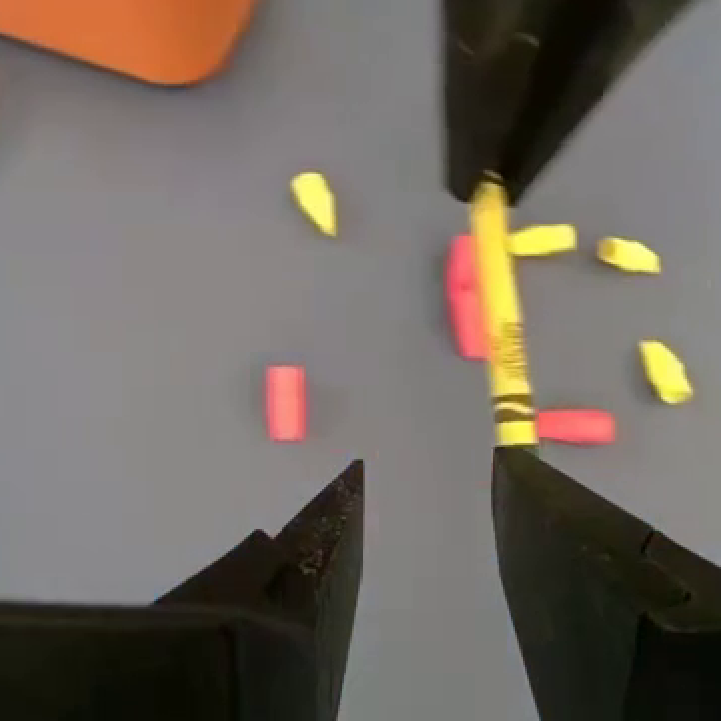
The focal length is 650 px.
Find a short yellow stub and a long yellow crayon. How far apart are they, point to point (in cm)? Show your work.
Short yellow stub: pixel (313, 193), depth: about 25.2 cm
Long yellow crayon: pixel (503, 323), depth: about 15.5 cm
Offset across the image: about 7.7 cm
Depth offset = 25.2 - 15.5 = 9.7 cm
Total distance = sqrt(offset across the image^2 + depth offset^2) = sqrt(7.7^2 + 9.7^2) = 12.4 cm
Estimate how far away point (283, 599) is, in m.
0.059
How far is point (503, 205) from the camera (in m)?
0.160
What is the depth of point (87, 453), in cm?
21.6
